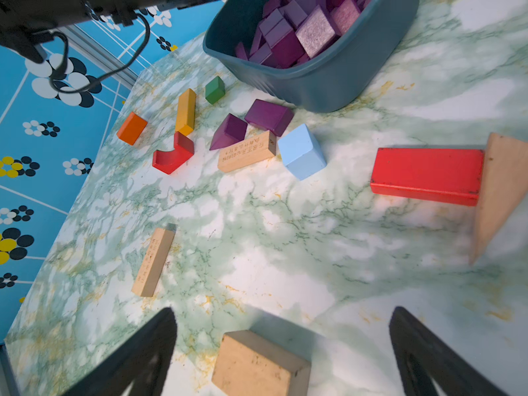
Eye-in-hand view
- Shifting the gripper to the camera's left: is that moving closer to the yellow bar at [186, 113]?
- Yes.
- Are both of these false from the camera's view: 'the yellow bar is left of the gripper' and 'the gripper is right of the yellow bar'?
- No.
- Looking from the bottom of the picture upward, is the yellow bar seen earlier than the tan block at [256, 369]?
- No.
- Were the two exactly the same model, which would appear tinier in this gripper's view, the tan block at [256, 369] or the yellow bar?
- The yellow bar.
